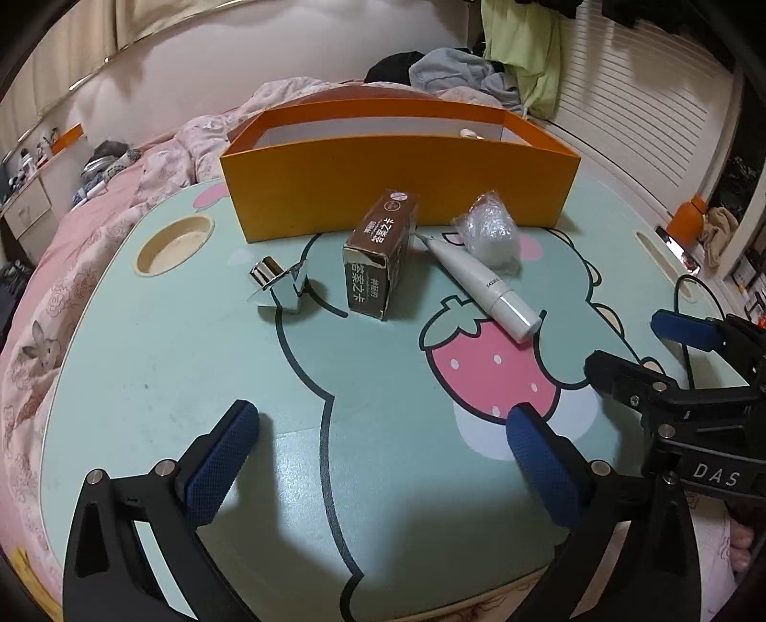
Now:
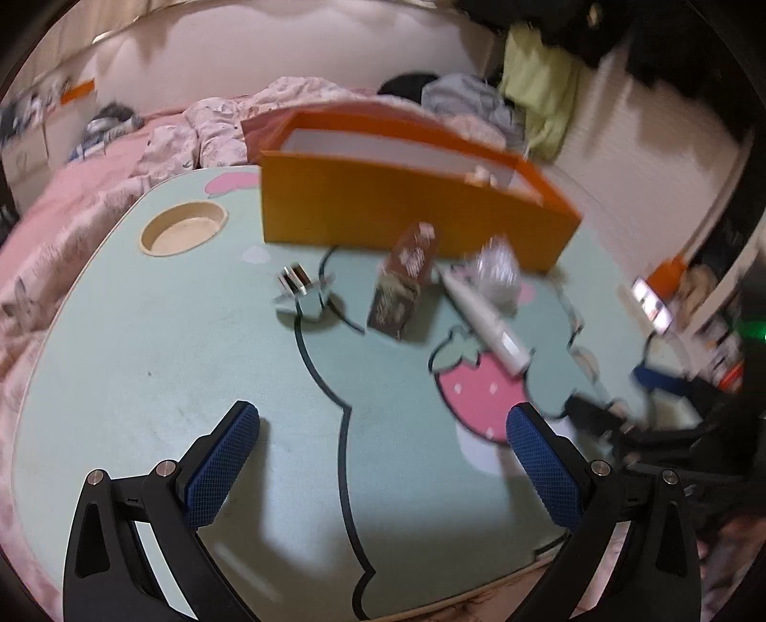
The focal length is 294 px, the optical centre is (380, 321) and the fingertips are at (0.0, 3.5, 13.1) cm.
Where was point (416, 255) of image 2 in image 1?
[384, 224]
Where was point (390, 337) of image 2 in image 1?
[374, 317]
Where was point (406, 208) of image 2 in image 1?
[385, 181]
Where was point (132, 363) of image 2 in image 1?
[133, 379]
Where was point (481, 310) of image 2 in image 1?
[474, 275]
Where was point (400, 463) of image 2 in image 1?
[388, 454]
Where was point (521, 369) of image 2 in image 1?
[526, 334]
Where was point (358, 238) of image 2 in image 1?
[341, 221]
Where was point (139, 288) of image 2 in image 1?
[136, 309]
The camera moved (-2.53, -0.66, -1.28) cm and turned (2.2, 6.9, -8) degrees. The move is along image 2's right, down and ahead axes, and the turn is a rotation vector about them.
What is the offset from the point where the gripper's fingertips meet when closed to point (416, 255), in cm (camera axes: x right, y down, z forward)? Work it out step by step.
Match in image 1: (384, 224)
Lens distortion: small
Corrected for the turn = (384, 224) rotated by (-2.2, -6.9, 8) degrees = (361, 235)
Shift in x = 361 - 416 = -55 px
Pixels from centre = 361 - 380 = -19 px
Depth = (focal length * move right - pixels from centre * move ahead) / shift = (294 * (-2.53) - (-19) * (-1.28)) / (-55) = (-743.82 - 24.32) / (-55) = -768.14 / (-55) = 14.0 cm
Right of the camera = (x - centre x) * depth / focal length = (416 - 380) * 14.0 / 294 = 1.7 cm
Down from the camera = (y - centre y) * depth / focal length = (255 - 321) * 14.0 / 294 = -3.1 cm
Offset = (right, down, depth) - fingertips = (1.7, -3.1, 14.0) - (0.0, 3.5, 13.1) = (1.7, -6.6, 0.9) cm
If I closed now, would that point be between the fingertips? no
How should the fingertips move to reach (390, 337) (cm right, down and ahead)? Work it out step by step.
Match in image 1: (374, 317)
Lens distortion: small
Corrected for the turn = (374, 317) rotated by (-2.2, -6.9, 8) degrees = (338, 325)
Shift in x = 338 - 390 = -52 px
Pixels from centre = 338 - 380 = -42 px
Depth = (focal length * move right - pixels from centre * move ahead) / shift = (294 * (-2.53) - (-42) * (-1.28)) / (-52) = (-743.82 - 53.76) / (-52) = -797.58 / (-52) = 15.3 cm
Right of the camera = (x - centre x) * depth / focal length = (390 - 380) * 15.3 / 294 = 0.5 cm
Down from the camera = (y - centre y) * depth / focal length = (337 - 321) * 15.3 / 294 = 0.8 cm
Offset = (right, down, depth) - fingertips = (0.5, 0.8, 15.3) - (0.0, 3.5, 13.1) = (0.5, -2.7, 2.2) cm
If I closed now, would that point be between the fingertips? no
